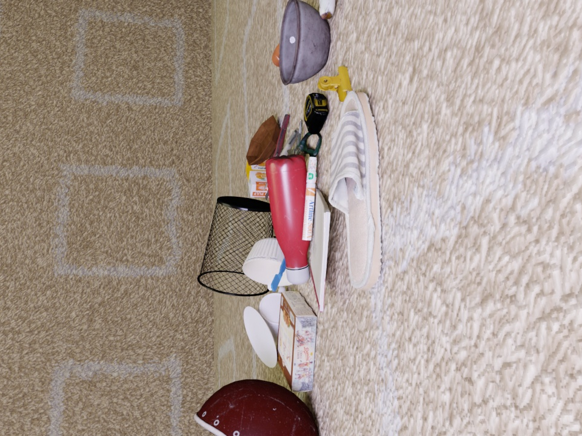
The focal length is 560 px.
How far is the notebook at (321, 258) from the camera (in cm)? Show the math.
Edge pixels: (326, 201), (318, 311)
Physical span: about 18.0 cm
Span in pixels = sqrt((326 - 318)^2 + (311 - 201)^2) = 110 px
Depth = focal length * physical span / span in pixels = 560 * 18.0 / 110 = 91.6 cm
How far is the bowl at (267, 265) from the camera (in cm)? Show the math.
Edge pixels: (255, 242), (291, 284)
Physical span: about 11.3 cm
Span in pixels = sqrt((291 - 255)^2 + (284 - 242)^2) = 55 px
Depth = focal length * physical span / span in pixels = 560 * 11.3 / 55 = 115.1 cm
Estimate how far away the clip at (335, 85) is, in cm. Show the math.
Edge pixels: (319, 78), (346, 94)
Physical span: about 4.9 cm
Span in pixels = sqrt((346 - 319)^2 + (94 - 78)^2) = 31 px
Depth = focal length * physical span / span in pixels = 560 * 4.9 / 31 = 88.5 cm
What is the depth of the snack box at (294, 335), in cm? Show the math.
Edge pixels: (298, 291), (293, 391)
Physical span: about 19.1 cm
Span in pixels = sqrt((298 - 293)^2 + (391 - 291)^2) = 100 px
Depth = focal length * physical span / span in pixels = 560 * 19.1 / 100 = 107.0 cm
